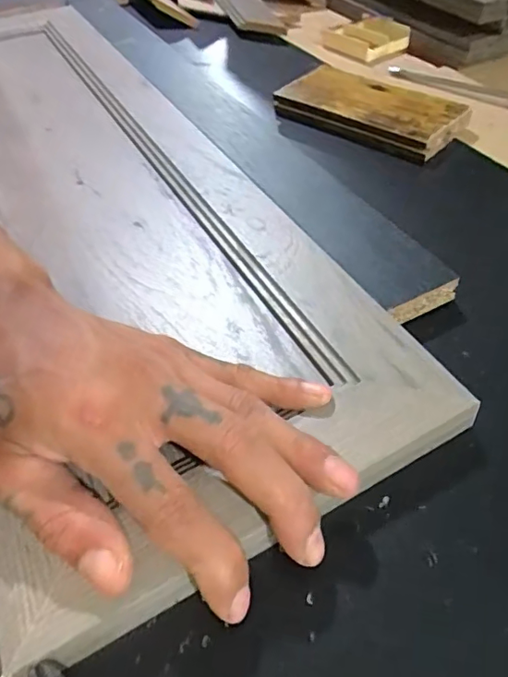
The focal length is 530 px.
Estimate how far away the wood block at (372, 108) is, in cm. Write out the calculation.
Edge pixels: (280, 87), (455, 137)
Physical size ≈ 15.4 cm
Apparent size = √((455 − 280)² + (137 − 87)²) = 182 px
Depth = focal length × physical size ÷ apparent size = 530 × 15.4 ÷ 182 = 44.8 cm
